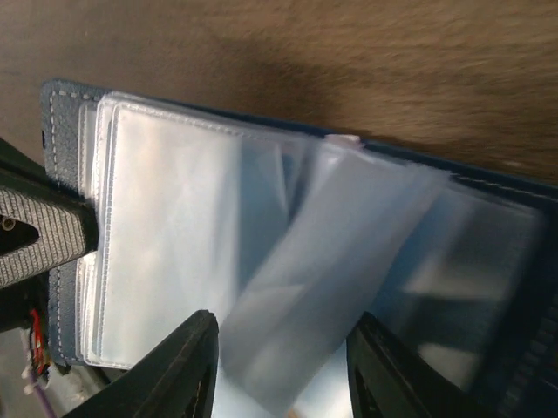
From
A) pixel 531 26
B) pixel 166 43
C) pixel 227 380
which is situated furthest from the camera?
pixel 166 43

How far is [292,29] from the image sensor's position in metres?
0.118

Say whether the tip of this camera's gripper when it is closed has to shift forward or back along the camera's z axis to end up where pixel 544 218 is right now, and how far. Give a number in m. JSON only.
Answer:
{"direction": "back", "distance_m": 0.017}

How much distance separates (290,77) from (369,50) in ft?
0.098

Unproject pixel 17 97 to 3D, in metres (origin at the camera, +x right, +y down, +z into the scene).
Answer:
(-0.258, -0.111, 0.335)

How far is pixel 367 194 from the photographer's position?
0.308 feet

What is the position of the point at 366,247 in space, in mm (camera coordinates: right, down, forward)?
(24, 11, 93)

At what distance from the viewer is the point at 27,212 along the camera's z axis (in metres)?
0.101

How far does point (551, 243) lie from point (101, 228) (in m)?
0.121

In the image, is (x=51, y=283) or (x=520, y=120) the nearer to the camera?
(x=520, y=120)

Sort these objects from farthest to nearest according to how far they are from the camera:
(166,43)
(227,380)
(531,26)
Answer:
1. (166,43)
2. (227,380)
3. (531,26)

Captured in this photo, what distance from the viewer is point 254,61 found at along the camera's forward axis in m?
0.131

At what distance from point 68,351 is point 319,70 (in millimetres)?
133

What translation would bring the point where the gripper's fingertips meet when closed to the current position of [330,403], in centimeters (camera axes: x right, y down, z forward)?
(1.5, 2.7, 1.1)

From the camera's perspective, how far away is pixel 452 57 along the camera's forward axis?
0.087 metres

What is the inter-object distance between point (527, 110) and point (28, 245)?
0.143m

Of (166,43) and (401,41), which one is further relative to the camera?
(166,43)

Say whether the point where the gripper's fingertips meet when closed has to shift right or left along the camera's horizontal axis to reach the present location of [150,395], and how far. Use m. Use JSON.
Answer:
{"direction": "left", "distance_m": 0.022}

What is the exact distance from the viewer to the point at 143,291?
0.111 metres

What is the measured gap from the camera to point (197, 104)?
15.5cm

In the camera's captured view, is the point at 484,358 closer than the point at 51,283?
Yes

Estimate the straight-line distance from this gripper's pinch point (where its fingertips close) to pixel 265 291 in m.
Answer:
0.012

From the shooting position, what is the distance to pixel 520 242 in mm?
82

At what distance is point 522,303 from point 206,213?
3.43 inches

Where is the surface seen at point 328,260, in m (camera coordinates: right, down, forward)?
(0.014, 0.014, 0.092)

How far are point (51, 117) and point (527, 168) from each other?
127mm

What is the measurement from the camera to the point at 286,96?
0.401 ft
